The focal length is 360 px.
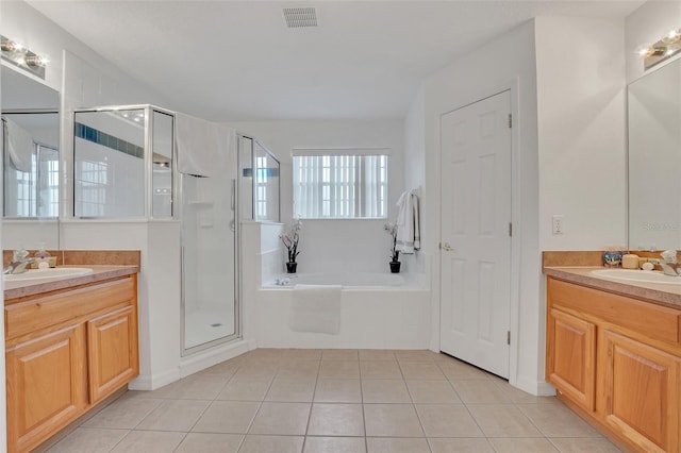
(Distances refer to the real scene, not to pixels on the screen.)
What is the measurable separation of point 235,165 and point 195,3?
121 centimetres

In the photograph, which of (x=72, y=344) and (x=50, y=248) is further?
(x=50, y=248)

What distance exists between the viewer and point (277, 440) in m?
1.82

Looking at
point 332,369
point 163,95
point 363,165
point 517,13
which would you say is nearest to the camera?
point 517,13

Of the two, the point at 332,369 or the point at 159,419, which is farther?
the point at 332,369

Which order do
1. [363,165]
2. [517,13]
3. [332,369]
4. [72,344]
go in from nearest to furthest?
[72,344] < [517,13] < [332,369] < [363,165]

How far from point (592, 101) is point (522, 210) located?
801 millimetres

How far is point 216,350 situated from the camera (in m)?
2.81

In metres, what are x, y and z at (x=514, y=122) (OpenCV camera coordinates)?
(1.17, -0.70, 2.40)

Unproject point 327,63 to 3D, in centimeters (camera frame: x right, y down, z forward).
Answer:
(-11, -129, 283)

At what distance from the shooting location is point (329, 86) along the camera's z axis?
3283 millimetres

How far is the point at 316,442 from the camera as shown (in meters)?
1.80

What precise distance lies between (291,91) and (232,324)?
7.21ft

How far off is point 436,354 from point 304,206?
2375 millimetres

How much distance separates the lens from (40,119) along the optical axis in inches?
87.4

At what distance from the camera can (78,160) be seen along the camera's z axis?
2.46 m

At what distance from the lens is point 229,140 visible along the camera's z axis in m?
2.95

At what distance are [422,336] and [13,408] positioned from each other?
2.61 metres

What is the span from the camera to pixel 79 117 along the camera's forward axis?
2.45 m

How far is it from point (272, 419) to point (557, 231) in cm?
206

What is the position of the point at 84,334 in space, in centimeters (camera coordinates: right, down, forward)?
(-137, 58, 191)

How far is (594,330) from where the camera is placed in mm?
1846

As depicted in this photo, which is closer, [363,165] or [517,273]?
[517,273]
